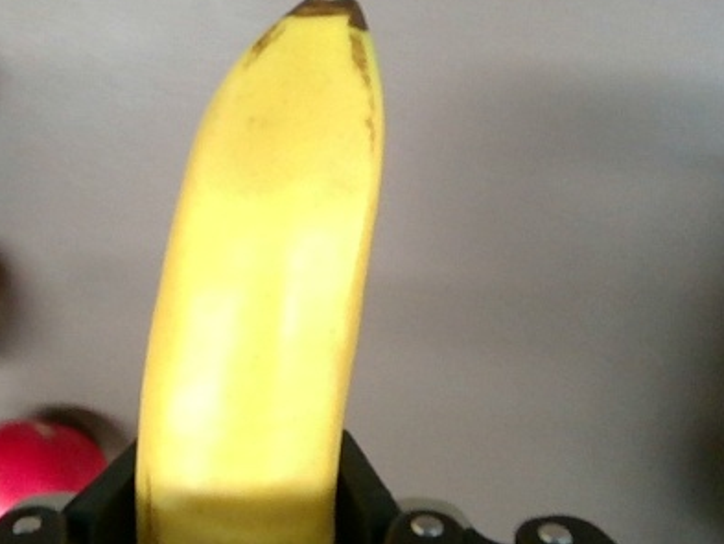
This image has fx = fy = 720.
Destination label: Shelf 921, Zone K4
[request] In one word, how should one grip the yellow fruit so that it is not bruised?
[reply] Gently
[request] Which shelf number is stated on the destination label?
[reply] Shelf 921
[request] How far does the camera sit from the plain red fruit @ (23, 474) in cm?
[reply] 30.9
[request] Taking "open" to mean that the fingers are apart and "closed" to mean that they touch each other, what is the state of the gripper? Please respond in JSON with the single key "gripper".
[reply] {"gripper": "open"}
[request] Depth to the spot at (76, 135), please. Report lengths in cm.
[reply] 31.9
[request] Give me the depth of the spot at (332, 498). Report lengths in cm.
[reply] 13.2
[request] Depth reading at the spot at (89, 253) in cm?
[reply] 33.5
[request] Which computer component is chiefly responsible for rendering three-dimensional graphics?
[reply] The graphics processing unit (GPU)
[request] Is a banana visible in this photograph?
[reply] Yes, a banana is visible in the photograph.
